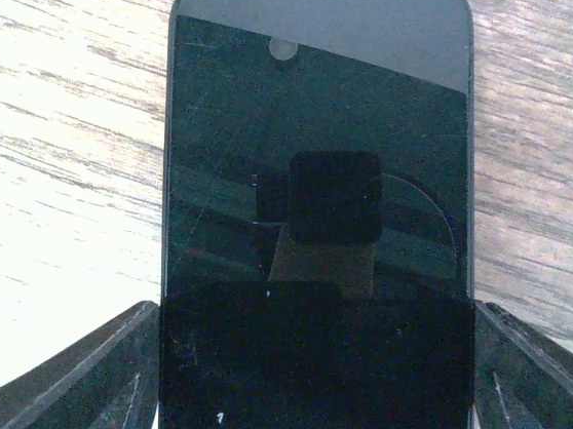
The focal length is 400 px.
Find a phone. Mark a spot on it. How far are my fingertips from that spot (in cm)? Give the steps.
Where the fingertips would meet: pixel (316, 327), depth ~ 9.5 cm
Phone: pixel (317, 267), depth ~ 8.8 cm
Forward = object depth - fingertip depth = 8.8 - 9.5 = -0.7 cm
Right of the fingertips ~ 0.0 cm
Down from the fingertips ~ -1.6 cm
Distance = sqrt(forward**2 + right**2 + down**2) = sqrt((-0.7)**2 + 0.0**2 + (-1.6)**2) = 1.7 cm
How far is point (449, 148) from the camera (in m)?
0.09
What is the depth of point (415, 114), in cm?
9.1
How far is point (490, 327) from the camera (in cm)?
8.4
